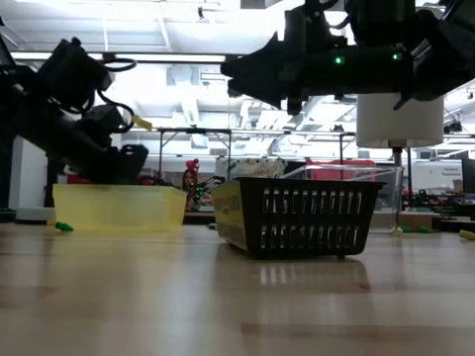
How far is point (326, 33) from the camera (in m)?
0.37
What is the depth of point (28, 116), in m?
0.38
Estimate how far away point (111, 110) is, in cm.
47.7
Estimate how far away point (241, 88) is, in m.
0.43
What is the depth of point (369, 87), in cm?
36.8
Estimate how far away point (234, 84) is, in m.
0.44
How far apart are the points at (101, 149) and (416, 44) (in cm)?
41.9
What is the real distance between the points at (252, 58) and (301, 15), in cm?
8.0
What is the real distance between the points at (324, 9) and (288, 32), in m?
0.08
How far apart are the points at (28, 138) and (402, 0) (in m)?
0.46
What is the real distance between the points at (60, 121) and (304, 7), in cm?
32.1
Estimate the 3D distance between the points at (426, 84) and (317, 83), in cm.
12.2
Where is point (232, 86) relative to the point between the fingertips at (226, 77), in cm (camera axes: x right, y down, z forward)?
0.9, 0.7, 1.8
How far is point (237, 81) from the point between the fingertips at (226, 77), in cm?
2.3
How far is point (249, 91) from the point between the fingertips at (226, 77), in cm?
3.8
